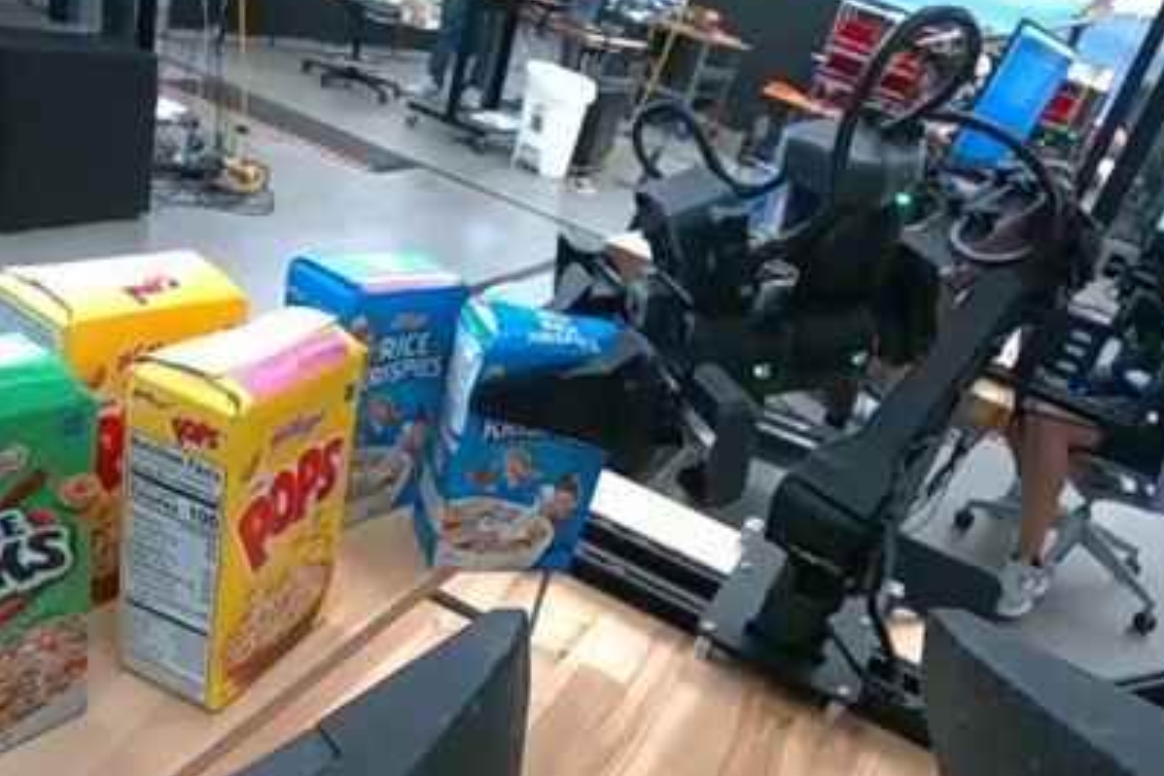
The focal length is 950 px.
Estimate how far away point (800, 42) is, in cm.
484.5
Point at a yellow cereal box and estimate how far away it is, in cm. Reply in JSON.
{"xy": [243, 395], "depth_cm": 28.7}
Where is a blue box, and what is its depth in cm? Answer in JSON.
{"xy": [392, 296], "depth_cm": 40.4}
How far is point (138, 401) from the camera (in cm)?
28.7
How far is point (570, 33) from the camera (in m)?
5.034
